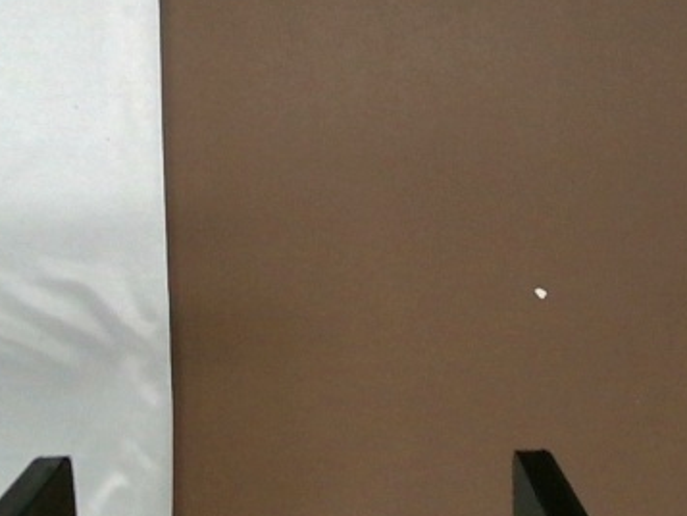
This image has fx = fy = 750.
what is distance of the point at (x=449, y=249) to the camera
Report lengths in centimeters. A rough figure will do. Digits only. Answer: 61
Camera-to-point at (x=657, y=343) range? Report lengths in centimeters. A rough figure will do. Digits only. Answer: 64
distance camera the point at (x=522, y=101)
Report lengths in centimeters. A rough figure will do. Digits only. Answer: 59
